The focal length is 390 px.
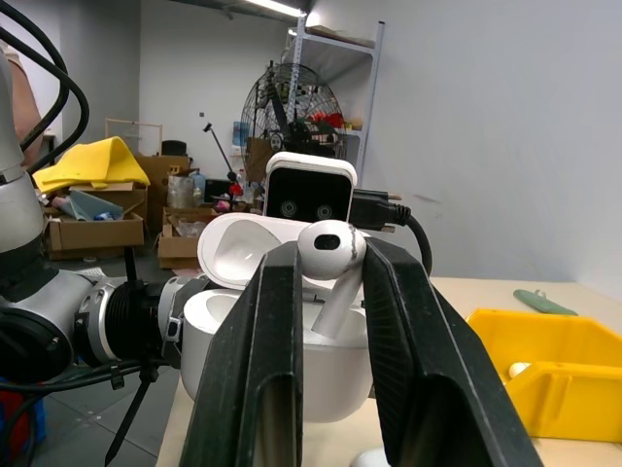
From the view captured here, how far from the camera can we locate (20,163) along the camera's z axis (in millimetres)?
224

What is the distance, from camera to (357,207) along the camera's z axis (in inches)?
7.74

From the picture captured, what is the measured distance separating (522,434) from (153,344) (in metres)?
0.251

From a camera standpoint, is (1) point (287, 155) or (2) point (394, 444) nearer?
(2) point (394, 444)

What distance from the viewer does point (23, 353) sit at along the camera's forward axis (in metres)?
0.235

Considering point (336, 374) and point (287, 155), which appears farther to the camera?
point (287, 155)

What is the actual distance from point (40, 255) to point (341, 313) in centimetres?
23.9

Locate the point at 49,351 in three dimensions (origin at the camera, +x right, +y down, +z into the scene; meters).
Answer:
(-0.161, 0.074, 0.238)

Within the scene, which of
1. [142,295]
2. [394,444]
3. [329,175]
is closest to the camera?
[394,444]

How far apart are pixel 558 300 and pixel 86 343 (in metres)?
0.777

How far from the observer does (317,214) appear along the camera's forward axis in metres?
0.192

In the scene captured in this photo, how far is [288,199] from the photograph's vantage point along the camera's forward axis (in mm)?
193

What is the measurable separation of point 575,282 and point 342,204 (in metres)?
0.843

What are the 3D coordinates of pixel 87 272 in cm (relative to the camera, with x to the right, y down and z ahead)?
(-16.5, 3.0, 28.8)

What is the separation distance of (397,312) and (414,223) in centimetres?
15.3

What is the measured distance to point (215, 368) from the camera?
60 mm

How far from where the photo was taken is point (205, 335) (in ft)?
0.334

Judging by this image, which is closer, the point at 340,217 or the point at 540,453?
the point at 340,217

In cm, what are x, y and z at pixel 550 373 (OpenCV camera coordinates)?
(19.6, 11.2, 30.5)

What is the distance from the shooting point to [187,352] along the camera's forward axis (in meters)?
0.110

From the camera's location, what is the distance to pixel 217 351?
0.207 feet

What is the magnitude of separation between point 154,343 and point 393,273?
232mm

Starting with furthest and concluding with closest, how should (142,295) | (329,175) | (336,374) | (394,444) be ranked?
(142,295) > (329,175) > (336,374) > (394,444)
